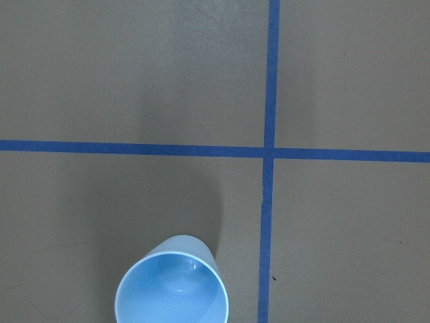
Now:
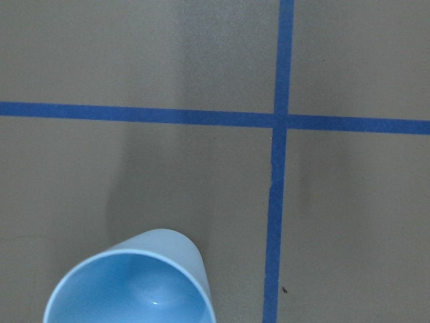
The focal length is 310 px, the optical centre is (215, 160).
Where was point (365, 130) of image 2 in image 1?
[332, 158]
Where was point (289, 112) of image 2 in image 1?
[275, 146]
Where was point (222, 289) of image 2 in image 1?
[227, 279]
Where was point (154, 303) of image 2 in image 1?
[179, 290]
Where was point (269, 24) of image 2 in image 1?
[259, 81]
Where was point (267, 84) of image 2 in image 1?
[258, 125]
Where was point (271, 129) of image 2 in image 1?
[262, 159]
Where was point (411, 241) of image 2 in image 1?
[367, 240]
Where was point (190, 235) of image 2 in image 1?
[203, 239]
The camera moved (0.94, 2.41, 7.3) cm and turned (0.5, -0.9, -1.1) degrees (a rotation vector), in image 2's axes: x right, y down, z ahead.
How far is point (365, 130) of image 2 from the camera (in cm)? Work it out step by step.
In image 1: (332, 158)
Lens distortion: small
Without the rotation = (332, 158) rotated by (-0.5, 0.9, 1.1) degrees = (338, 163)
Parallax in y = 163 - 130 = 33 px
Pixels from centre = 163 - 160 = 3 px
Depth = (focal length * move down - pixels from centre * move ahead) / parallax = (310 * 2.41 - 3 * 7.3) / 33 = (747.1 - 21.9) / 33 = 725.2 / 33 = 22.0 cm
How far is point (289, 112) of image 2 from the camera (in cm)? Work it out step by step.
In image 1: (275, 146)
Lens distortion: small
Without the rotation = (275, 146) rotated by (-0.5, 0.9, 1.1) degrees = (280, 150)
Parallax in y = 150 - 112 = 38 px
Pixels from centre = 150 - 160 = -10 px
Depth = (focal length * move down - pixels from centre * move ahead) / parallax = (310 * 2.41 - (-10) * 7.3) / 38 = (747.1 - (-73)) / 38 = 820.1 / 38 = 21.6 cm
